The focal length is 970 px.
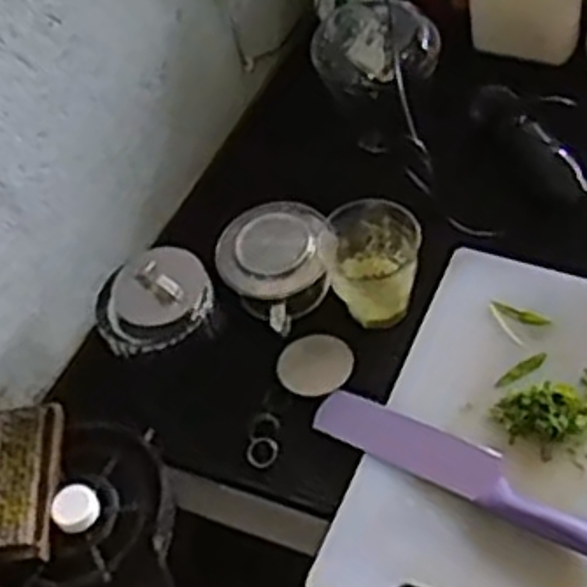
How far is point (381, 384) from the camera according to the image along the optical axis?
0.74m

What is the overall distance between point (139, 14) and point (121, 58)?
0.04 meters

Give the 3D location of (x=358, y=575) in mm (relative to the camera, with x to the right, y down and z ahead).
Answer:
(45, 181, 671)

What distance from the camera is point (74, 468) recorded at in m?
0.73

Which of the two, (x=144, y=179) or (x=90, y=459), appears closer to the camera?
(x=90, y=459)

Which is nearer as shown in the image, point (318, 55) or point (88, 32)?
point (88, 32)

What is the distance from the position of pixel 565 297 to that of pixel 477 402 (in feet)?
0.37

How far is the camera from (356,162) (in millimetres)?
873

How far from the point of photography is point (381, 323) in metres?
0.77

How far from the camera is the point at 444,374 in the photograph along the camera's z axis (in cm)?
73.5

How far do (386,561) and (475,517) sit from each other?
65 mm

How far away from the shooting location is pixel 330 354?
768mm

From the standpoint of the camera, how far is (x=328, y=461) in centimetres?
71.8

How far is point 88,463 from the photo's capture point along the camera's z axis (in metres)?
0.74

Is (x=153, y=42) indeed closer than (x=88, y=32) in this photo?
No

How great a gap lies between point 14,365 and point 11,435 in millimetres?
62

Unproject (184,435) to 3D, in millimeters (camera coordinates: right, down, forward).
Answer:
(-77, 101, 755)

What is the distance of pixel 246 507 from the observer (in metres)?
0.72

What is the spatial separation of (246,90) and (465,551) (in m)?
0.48

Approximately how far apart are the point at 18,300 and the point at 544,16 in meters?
0.52

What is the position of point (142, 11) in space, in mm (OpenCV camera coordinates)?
(-119, -222, 765)
